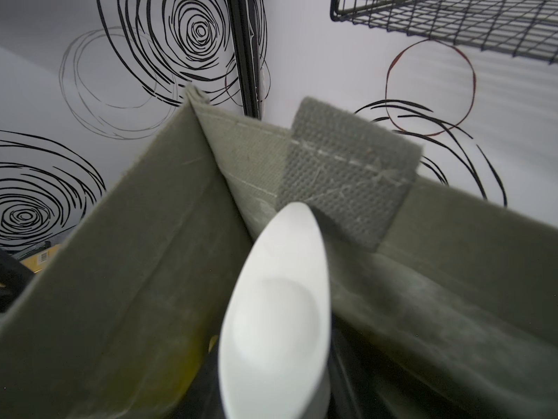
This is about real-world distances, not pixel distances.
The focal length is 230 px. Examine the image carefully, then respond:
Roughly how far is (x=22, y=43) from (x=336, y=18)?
0.497 meters

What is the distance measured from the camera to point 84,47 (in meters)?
0.404

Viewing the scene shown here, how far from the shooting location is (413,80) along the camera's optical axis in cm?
32.2

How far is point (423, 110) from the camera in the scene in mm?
329

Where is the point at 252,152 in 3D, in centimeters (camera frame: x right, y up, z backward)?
(-1.2, 2.5, -10.8)

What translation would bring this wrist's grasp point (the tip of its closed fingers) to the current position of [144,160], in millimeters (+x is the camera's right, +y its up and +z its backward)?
(-58, 70, -4)

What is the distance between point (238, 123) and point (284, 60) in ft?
1.621

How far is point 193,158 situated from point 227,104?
55.5 centimetres

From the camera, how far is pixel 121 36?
426mm

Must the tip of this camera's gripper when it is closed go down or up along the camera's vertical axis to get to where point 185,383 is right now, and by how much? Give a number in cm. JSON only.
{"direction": "down", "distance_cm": 5.4}

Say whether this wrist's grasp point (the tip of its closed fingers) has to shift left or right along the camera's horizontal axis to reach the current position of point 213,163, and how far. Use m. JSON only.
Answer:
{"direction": "left", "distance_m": 0.036}

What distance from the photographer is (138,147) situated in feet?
1.760

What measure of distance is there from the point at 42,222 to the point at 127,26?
414 millimetres

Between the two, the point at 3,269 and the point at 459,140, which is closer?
the point at 3,269

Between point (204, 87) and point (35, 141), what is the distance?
33.8 cm

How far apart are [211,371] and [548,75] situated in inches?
14.14

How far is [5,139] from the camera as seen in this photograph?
0.405 metres

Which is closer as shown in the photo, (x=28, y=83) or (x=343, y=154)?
(x=343, y=154)

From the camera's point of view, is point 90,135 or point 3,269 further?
point 90,135

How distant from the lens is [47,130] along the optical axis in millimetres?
432

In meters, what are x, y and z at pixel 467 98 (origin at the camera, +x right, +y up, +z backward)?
(0.229, 0.125, -0.283)

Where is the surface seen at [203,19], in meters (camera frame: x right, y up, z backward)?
(-0.159, 0.370, -0.486)

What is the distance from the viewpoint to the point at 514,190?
0.284 m

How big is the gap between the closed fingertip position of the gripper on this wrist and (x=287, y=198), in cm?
5.7

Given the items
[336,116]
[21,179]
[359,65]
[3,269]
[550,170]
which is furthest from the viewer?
[21,179]

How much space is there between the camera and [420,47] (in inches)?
11.75

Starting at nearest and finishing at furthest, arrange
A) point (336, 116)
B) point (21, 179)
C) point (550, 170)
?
point (336, 116) < point (550, 170) < point (21, 179)
